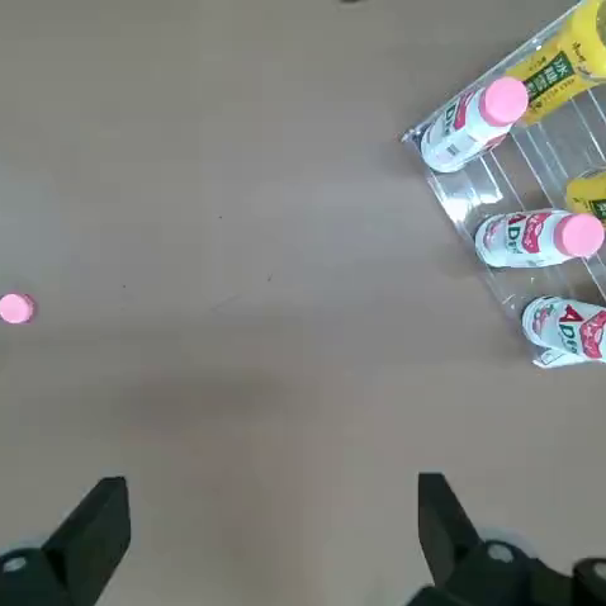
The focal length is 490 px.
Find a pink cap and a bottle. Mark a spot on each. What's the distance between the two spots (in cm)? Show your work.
Pink cap: at (503, 102), depth ≈ 43.0 cm
Bottle: at (595, 332), depth ≈ 48.9 cm
Offset across the image ≈ 23.7 cm
Depth offset = 48.9 - 43.0 = 5.9 cm
Distance = √(offset across the image² + depth offset²) = √(23.7² + 5.9²) = 24.4 cm
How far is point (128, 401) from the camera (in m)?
0.656
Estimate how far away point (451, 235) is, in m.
0.632
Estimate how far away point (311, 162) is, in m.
0.623
